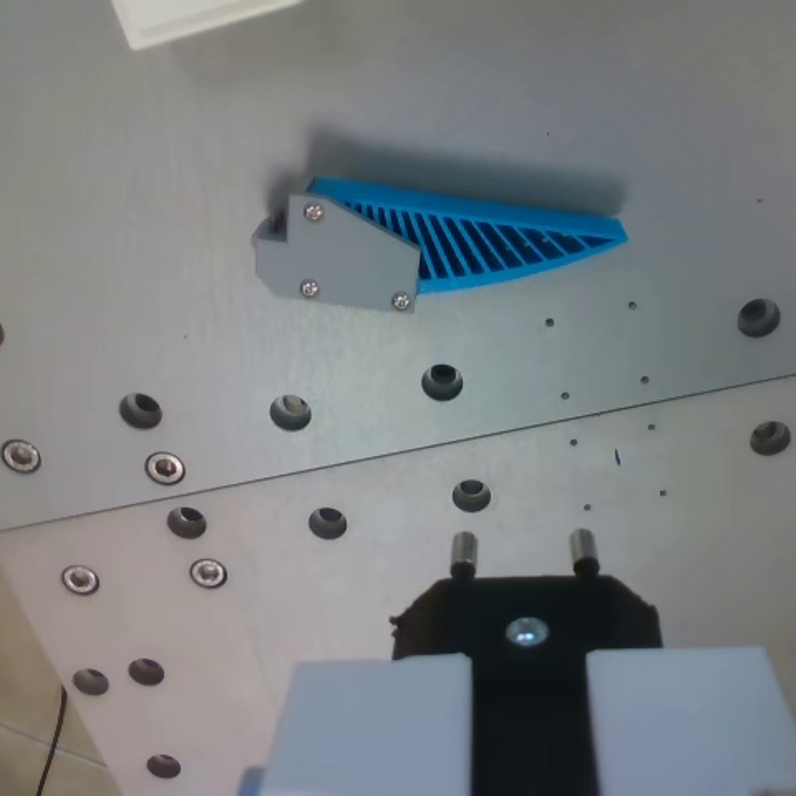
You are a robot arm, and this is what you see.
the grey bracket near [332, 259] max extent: 6 centimetres
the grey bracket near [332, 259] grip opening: 4 centimetres
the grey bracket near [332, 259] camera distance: 38 centimetres
